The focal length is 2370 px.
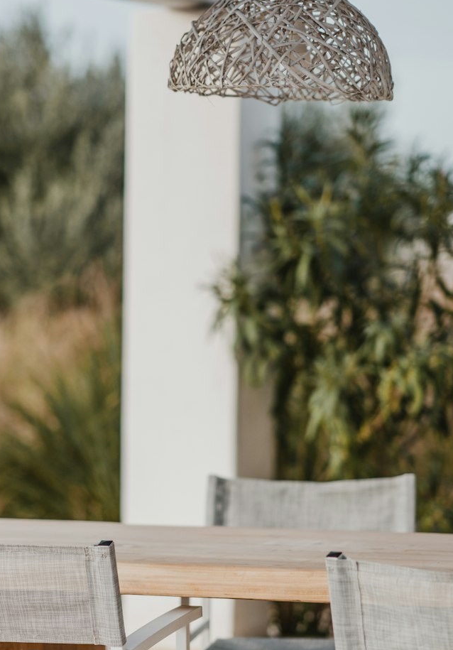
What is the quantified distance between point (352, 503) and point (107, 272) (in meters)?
11.4

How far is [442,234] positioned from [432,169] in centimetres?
27

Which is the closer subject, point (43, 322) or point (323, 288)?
point (323, 288)

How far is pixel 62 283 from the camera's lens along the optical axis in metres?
17.2

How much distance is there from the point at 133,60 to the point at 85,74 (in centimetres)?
934

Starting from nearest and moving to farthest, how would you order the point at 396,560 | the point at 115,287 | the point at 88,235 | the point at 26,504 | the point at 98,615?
the point at 98,615 → the point at 396,560 → the point at 26,504 → the point at 115,287 → the point at 88,235

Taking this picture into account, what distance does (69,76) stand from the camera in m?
19.2

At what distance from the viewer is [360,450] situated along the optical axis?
32.6 ft

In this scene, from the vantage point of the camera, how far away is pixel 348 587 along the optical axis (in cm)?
437

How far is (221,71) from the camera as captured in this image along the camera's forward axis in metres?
5.16

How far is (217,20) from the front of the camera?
520 cm

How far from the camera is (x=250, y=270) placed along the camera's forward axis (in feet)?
32.5

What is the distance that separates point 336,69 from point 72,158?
13959 mm

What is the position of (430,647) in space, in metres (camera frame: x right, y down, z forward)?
(0.36, 0.57, 4.22)

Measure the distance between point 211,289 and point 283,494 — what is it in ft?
9.24

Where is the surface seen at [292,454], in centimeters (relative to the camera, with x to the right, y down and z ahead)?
(29, 57, 1040)

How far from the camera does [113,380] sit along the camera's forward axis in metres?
11.8

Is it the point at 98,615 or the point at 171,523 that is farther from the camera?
the point at 171,523

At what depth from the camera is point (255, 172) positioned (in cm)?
1000

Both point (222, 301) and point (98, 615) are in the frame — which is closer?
point (98, 615)

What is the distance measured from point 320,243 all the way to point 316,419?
28.4 inches

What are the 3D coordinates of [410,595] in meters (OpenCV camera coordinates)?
(0.33, 0.48, 4.22)

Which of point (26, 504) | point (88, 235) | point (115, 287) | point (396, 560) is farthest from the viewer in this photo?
point (88, 235)
